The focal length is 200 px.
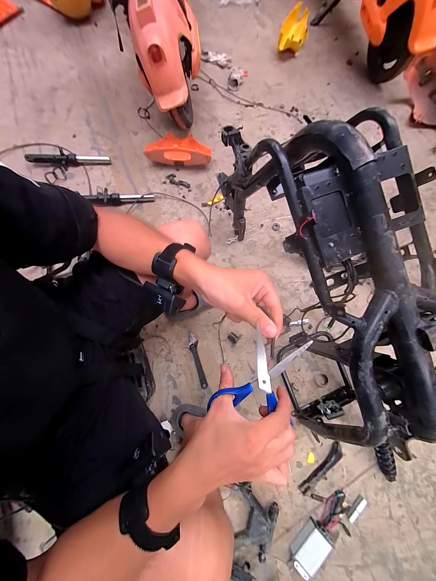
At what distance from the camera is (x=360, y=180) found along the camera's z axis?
0.924 feet

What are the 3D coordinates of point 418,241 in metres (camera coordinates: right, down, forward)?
(0.331, -0.081, 0.334)

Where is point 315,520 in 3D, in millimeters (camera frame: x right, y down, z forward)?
(296, 705, 605)

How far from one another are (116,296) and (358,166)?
1.418ft

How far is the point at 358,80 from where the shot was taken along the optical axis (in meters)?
1.232

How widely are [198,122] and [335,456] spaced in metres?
1.519

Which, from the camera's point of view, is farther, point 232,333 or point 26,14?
point 26,14

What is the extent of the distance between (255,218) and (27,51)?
1.526 metres

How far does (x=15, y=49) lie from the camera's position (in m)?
1.056

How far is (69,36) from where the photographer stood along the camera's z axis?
1.061m

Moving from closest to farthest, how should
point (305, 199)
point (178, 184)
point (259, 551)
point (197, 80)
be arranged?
point (305, 199) → point (259, 551) → point (178, 184) → point (197, 80)

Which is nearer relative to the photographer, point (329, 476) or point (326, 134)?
point (326, 134)

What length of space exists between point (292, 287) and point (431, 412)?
1.770 feet

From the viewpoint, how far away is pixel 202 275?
247 millimetres

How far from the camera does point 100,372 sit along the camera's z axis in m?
0.377

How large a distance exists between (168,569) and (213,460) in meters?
0.149

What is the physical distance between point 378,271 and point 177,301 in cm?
30.5

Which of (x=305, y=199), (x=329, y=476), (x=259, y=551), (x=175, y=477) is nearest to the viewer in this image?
(x=175, y=477)

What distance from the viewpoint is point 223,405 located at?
9.78 inches

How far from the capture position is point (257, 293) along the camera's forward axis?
24.7 cm

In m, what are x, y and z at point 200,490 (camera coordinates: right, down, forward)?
(-0.020, 0.217, 0.213)

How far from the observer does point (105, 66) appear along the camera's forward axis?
1.082m
